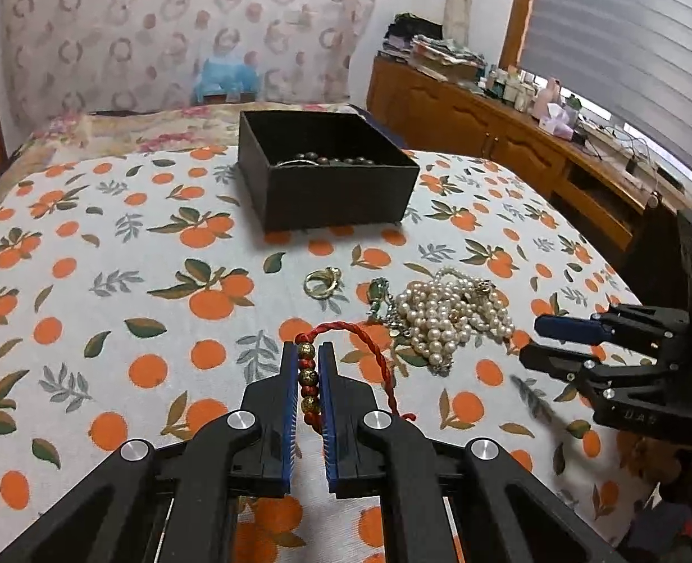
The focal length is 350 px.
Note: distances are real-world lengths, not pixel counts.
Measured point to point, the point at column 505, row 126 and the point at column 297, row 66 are 1.30m apart.
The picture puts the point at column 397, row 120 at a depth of 1.99m.
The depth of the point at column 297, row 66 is 1.83m.
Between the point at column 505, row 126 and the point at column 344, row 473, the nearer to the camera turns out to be the point at column 344, row 473.
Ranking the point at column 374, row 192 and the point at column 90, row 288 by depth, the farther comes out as the point at column 374, row 192.
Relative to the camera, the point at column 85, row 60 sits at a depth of 1.21m.
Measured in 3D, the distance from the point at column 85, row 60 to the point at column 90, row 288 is 2.05m.
